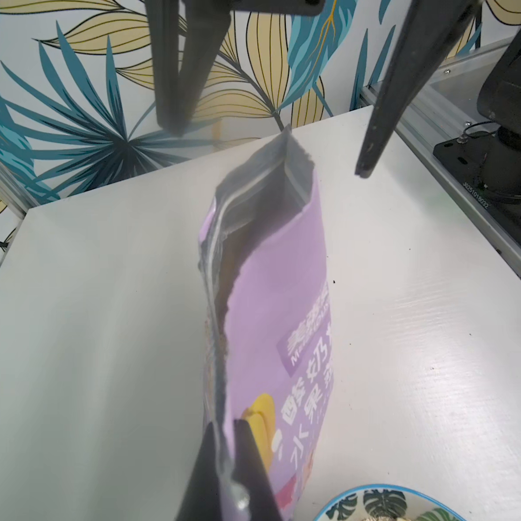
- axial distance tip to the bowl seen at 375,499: 4 cm.
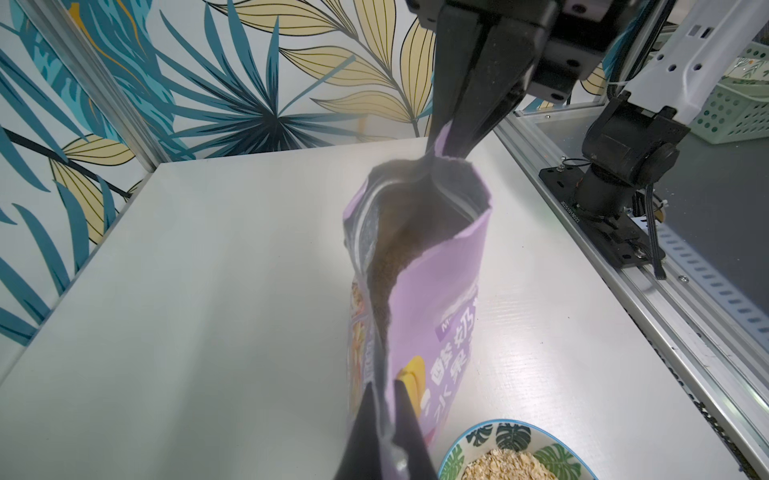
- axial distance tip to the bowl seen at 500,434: 6 cm.
